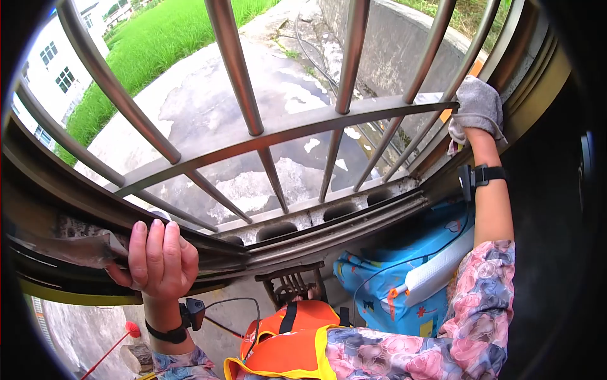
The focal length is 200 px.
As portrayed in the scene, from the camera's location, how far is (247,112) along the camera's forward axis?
7.72 inches

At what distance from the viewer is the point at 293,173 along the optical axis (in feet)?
6.61

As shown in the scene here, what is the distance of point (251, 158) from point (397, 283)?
1.85m

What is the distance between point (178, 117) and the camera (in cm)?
242.9

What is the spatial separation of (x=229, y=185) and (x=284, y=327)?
1.76 m

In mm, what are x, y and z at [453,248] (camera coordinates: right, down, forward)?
(574, 248, 518)

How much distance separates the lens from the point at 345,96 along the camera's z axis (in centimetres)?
21.3

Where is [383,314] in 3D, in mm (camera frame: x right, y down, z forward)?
(352, 550, 608)

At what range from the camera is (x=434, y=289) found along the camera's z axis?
1.670 ft

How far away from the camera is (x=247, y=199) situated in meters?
1.89

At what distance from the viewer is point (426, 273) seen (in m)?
0.48

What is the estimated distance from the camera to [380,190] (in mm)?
637

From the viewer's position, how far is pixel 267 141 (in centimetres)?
23.7

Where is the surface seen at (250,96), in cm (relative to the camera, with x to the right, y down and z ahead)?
(-4.9, -8.6, 18.1)

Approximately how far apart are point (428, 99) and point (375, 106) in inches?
4.69
